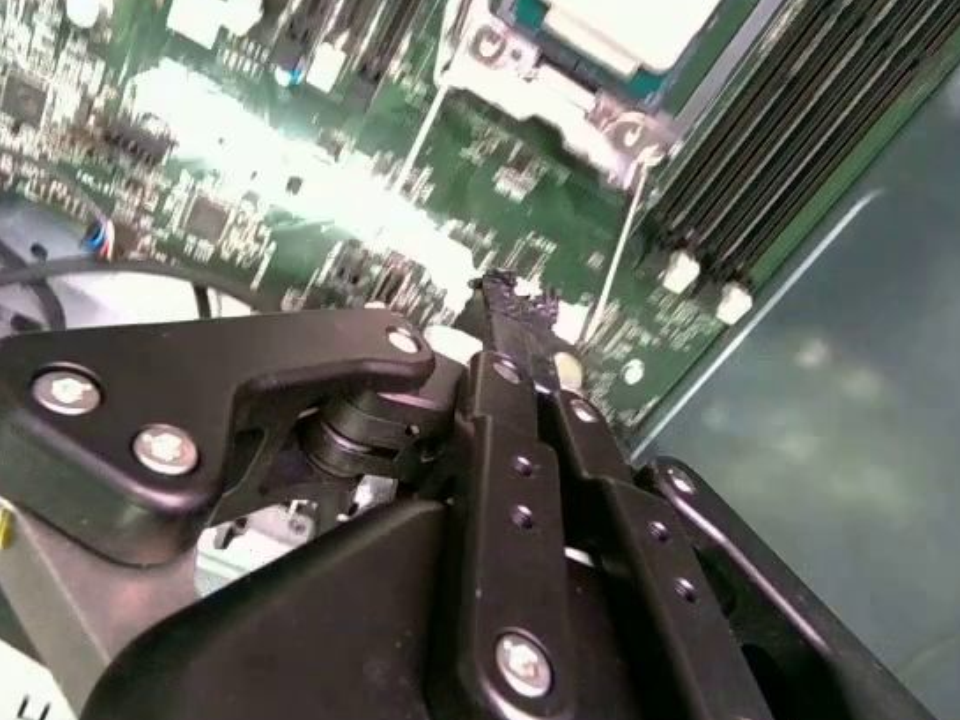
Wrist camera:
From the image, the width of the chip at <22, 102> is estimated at 12 mm.
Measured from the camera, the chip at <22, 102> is 198 mm away.
